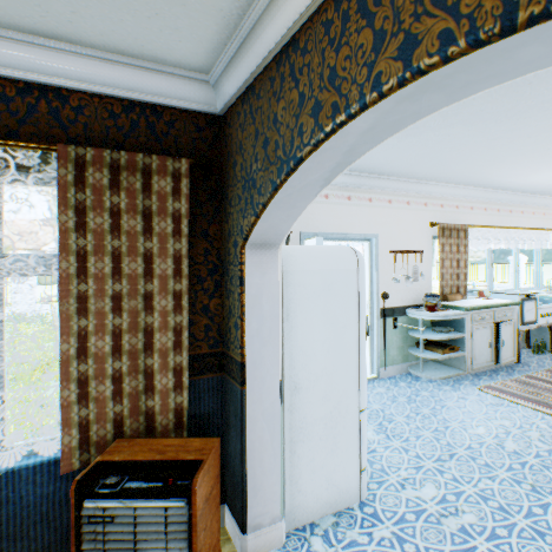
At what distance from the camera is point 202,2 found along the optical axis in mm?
1819

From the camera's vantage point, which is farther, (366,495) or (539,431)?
(539,431)

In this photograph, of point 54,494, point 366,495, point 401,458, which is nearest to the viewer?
point 54,494

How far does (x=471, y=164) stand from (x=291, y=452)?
4351 mm

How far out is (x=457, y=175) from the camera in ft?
18.3

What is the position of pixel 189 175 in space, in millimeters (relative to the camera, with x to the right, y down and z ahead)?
(-564, -682, 2567)

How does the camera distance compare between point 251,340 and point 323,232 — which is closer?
point 251,340

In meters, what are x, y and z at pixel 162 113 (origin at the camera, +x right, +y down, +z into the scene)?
(-0.75, -1.10, 2.59)

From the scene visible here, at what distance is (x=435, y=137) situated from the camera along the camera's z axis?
12.3ft

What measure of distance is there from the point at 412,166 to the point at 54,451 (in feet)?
16.1

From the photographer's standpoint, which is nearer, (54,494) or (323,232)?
(54,494)

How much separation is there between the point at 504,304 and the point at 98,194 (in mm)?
6260

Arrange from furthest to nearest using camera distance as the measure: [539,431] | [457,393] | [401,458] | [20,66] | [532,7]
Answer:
[457,393]
[539,431]
[401,458]
[20,66]
[532,7]

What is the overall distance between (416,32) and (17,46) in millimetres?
2249

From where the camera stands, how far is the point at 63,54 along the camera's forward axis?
227 cm

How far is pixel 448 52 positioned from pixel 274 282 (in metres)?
1.82

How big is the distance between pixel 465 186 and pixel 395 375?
3.58m

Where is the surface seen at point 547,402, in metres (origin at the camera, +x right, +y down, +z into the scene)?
(3.55, 1.64, 4.65)

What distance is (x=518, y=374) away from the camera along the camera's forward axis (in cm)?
585

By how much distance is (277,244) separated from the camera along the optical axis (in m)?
2.53

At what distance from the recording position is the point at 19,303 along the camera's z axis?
16.3 m

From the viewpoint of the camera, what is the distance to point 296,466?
281 cm

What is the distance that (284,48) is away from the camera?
178 centimetres
